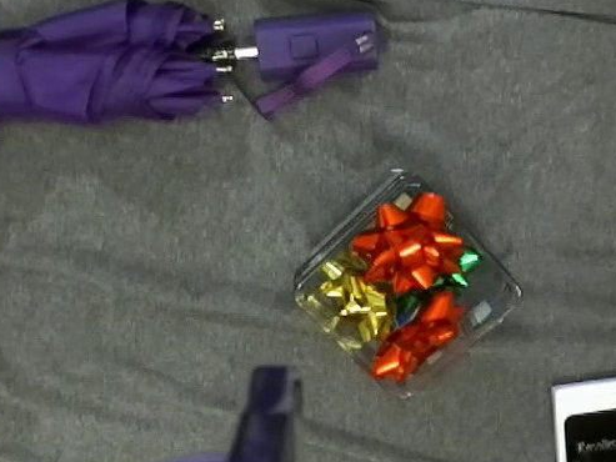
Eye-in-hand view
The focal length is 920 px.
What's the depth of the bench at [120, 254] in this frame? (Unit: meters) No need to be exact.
0.63 m
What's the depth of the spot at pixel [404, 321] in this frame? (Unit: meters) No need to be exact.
0.54 m
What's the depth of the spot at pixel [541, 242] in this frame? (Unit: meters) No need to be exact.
0.62 m
